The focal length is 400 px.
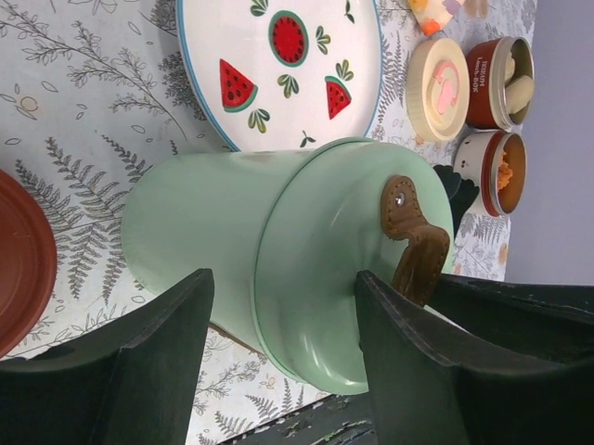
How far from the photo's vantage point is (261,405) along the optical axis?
34.2 cm

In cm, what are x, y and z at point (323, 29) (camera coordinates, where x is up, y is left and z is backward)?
(16.1, -2.2, -33.3)

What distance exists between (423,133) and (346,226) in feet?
1.181

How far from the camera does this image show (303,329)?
13.7 centimetres

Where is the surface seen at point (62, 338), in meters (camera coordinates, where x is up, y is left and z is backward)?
(-0.068, 0.137, -0.228)

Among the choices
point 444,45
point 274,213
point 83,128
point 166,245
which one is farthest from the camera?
point 444,45

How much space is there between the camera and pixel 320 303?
139 millimetres

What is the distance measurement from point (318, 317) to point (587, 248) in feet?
2.413

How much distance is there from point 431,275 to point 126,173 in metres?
0.187

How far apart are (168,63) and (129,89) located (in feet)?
0.106

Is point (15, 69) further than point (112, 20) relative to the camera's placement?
No

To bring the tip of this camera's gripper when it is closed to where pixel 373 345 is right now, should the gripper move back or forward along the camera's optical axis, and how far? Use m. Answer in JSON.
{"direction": "back", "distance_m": 0.033}

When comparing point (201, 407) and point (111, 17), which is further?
point (201, 407)

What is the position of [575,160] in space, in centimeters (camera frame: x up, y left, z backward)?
(10.7, -48.4, -69.6)

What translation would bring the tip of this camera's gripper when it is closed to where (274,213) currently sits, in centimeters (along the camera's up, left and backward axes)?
(2.4, 0.3, 0.6)

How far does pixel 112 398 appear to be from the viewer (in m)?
0.064

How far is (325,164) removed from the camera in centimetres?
14.8

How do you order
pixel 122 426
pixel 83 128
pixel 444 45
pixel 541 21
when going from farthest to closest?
pixel 541 21, pixel 444 45, pixel 83 128, pixel 122 426

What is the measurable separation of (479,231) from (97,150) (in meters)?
0.561

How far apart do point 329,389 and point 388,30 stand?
374 mm

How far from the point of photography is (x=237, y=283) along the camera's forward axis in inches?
5.82

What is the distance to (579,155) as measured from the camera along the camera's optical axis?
0.692 meters

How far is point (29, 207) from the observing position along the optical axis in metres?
0.194

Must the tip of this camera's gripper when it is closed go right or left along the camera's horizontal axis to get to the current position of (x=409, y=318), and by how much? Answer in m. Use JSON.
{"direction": "right", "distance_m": 0.032}

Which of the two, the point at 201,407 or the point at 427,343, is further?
the point at 201,407

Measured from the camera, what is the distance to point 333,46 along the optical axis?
1.127 feet

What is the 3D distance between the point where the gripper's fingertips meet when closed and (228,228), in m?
0.029
